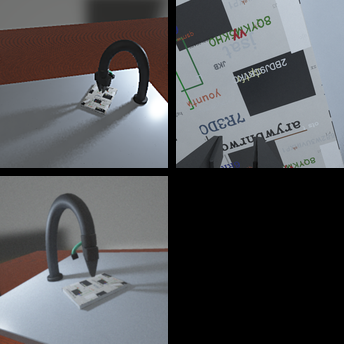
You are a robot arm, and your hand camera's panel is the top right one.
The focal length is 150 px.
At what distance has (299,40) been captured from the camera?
0.411 feet

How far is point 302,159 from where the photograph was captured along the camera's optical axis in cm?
15.3

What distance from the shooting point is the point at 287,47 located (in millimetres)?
126

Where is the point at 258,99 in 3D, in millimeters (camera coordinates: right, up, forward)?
(-1, -13, 137)

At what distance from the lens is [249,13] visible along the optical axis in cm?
11.9

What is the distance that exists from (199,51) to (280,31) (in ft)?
0.220

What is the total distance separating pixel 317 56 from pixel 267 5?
0.065 meters

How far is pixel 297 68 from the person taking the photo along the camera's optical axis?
131 mm

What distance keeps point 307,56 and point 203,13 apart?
0.090 m

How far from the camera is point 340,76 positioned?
0.495 feet

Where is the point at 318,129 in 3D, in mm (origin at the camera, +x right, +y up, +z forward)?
(54, -42, 145)

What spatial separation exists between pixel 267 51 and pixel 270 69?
0.048ft

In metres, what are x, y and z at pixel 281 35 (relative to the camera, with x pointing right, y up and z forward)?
(0.017, 0.039, 0.124)

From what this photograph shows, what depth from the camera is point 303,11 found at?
13.6 centimetres

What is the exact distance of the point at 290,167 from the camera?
0.507ft

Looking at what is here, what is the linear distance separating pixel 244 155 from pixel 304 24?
0.129m

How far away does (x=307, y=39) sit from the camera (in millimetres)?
125

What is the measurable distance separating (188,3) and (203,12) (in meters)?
0.013

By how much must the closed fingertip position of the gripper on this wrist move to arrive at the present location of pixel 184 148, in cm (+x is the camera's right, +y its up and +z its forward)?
(-5.9, -2.3, 4.9)

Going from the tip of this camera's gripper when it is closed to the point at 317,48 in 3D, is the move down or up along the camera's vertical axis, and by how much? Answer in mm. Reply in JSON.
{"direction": "up", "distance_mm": 73}
